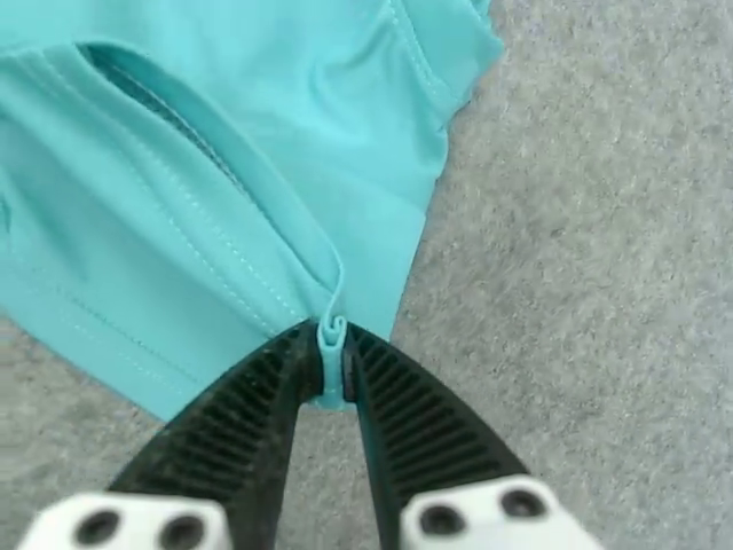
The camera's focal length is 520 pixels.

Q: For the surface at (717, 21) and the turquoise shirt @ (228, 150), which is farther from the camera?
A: I'd go with the surface at (717, 21).
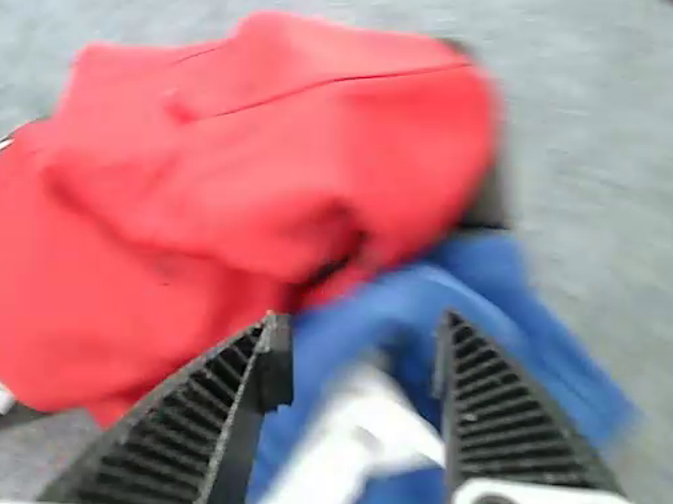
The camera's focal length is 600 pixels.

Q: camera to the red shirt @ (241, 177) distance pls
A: Roughly 223 mm from the viewpoint.
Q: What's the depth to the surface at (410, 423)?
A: 209 mm from the camera.
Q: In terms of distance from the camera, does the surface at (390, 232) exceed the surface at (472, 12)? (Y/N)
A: N
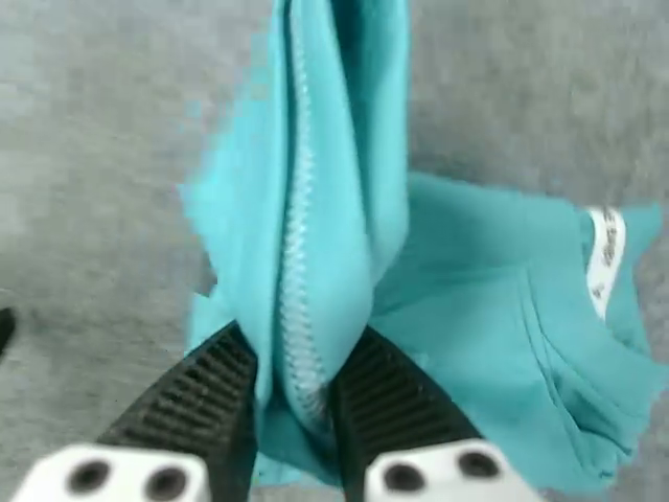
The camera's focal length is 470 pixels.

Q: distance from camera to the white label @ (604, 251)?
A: I'd say 167 mm.
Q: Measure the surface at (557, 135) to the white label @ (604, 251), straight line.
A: Roughly 44 mm.
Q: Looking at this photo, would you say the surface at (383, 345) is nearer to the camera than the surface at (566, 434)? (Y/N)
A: Y
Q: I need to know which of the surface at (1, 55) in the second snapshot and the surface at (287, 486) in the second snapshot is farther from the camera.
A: It's the surface at (1, 55) in the second snapshot.
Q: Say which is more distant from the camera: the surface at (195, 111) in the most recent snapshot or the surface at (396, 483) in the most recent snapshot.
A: It's the surface at (195, 111) in the most recent snapshot.
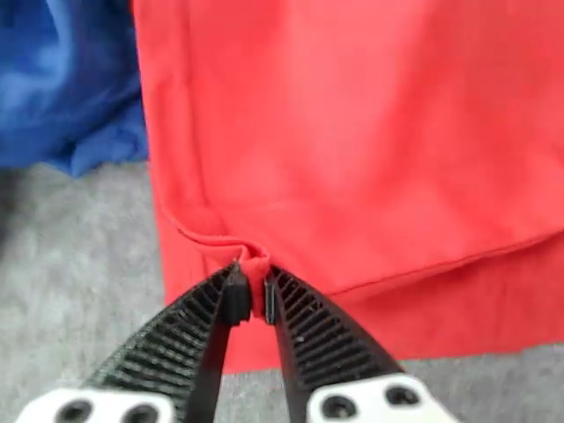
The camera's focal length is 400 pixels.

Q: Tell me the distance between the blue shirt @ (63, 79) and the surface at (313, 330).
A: My estimate is 112 mm.
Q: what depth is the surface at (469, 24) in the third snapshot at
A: Somewhere near 164 mm.
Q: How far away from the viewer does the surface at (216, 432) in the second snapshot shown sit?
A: Estimated at 95 mm.
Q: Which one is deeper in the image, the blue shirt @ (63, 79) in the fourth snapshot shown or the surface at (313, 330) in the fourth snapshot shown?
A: My answer is the blue shirt @ (63, 79) in the fourth snapshot shown.
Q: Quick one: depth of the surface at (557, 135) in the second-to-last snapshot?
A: The depth is 169 mm.
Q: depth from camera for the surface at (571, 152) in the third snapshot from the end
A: It's about 317 mm away.
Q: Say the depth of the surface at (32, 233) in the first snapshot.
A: The surface at (32, 233) in the first snapshot sits about 151 mm away.
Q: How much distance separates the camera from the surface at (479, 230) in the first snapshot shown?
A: It's about 214 mm away.
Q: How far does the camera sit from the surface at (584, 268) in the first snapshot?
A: The camera is 238 mm from the surface at (584, 268) in the first snapshot.
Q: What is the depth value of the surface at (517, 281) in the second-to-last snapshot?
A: That's 172 mm.
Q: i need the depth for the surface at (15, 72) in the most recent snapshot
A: Depth: 136 mm.
